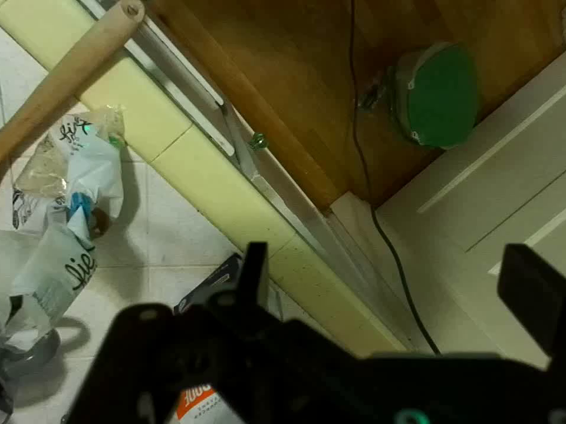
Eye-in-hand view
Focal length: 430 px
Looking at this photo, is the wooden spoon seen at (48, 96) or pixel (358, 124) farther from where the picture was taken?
pixel (358, 124)
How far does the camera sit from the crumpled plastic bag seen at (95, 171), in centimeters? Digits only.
33.8
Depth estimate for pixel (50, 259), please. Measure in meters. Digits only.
0.269
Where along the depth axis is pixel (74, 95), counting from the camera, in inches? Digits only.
14.3
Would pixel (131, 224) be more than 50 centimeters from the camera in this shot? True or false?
false
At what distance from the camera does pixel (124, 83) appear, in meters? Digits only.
0.367
